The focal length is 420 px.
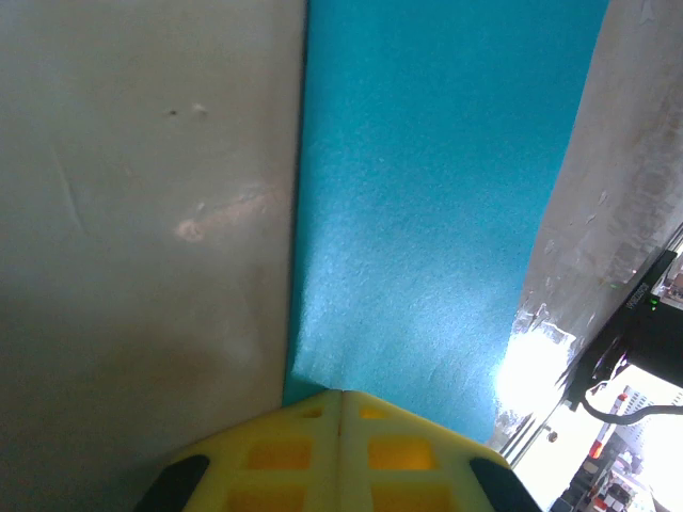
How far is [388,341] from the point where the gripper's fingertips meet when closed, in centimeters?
2.0

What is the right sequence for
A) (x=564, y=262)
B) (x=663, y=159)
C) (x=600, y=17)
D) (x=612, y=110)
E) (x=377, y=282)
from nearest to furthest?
(x=377, y=282), (x=600, y=17), (x=612, y=110), (x=564, y=262), (x=663, y=159)

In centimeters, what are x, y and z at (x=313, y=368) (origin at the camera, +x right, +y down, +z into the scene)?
(-0.4, 2.1, 8.2)

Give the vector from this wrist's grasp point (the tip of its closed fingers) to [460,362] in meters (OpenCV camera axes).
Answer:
(0.039, -0.001, 0.040)

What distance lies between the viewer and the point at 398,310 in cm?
9.4

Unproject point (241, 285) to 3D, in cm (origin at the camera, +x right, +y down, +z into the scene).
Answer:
(-1.4, 0.4, 6.2)

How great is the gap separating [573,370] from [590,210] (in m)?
0.19

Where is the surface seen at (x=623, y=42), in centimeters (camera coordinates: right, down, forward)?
(8.7, -6.6, 12.5)

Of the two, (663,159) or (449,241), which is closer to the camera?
(449,241)

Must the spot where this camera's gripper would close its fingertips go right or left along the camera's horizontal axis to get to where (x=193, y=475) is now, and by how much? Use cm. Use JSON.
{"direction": "left", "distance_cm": 2.1}

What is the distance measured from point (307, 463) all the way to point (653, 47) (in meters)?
0.18

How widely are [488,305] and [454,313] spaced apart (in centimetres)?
2.2

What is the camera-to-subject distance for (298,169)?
0.200ft

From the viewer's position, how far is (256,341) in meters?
0.07

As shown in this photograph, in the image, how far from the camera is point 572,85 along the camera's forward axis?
111 millimetres

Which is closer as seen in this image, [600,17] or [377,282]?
[377,282]

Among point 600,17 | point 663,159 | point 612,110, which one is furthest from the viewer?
point 663,159

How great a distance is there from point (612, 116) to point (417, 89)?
114 mm

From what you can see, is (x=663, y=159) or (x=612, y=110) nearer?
(x=612, y=110)

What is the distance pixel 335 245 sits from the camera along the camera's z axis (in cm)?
7.2

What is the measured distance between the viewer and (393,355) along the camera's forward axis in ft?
0.33

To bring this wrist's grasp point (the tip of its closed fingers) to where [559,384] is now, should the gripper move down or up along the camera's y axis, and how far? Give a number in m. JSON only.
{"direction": "down", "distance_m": 0.054}

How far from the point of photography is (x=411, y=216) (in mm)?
84

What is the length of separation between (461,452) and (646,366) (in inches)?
15.35

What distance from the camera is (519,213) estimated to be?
0.391ft

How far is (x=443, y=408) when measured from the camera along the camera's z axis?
14.0 centimetres

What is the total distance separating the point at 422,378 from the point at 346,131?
0.08 m
